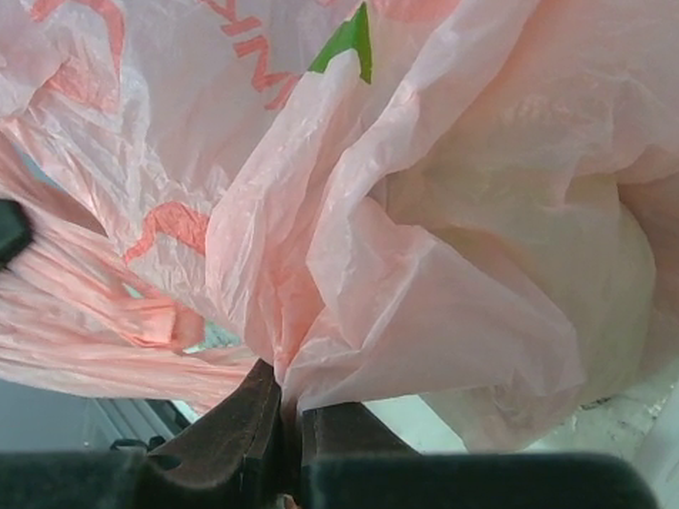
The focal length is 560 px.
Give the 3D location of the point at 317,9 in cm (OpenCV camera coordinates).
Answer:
(-0.6, -6.8, 15.7)

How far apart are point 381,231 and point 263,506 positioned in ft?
0.173

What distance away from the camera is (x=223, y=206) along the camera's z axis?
117 millimetres

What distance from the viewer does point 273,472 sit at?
83 millimetres

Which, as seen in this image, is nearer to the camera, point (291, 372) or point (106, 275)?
point (291, 372)

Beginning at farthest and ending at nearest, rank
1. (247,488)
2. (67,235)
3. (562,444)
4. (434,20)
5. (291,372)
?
1. (562,444)
2. (67,235)
3. (434,20)
4. (291,372)
5. (247,488)

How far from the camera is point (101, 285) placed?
0.170m

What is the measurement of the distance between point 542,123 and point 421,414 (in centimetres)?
18.5

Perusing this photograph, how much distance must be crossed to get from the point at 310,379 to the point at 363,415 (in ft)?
0.041

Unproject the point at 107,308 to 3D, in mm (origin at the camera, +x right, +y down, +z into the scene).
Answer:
(-72, 17, 171)

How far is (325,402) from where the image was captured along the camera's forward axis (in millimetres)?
98

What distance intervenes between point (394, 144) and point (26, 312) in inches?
5.30

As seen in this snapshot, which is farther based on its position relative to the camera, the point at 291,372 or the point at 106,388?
the point at 106,388

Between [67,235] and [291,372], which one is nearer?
[291,372]

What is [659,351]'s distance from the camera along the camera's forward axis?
0.653 ft

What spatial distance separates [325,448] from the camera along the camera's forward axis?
0.256ft

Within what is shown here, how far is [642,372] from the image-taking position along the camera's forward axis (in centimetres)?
20.5

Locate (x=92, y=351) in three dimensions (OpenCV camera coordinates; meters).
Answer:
(-0.079, 0.031, 0.173)

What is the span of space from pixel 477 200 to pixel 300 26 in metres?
0.070

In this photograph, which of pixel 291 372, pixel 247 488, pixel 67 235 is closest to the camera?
pixel 247 488

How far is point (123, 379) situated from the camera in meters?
0.172

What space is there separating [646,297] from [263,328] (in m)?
0.147

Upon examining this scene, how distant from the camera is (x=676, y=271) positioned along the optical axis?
0.193m
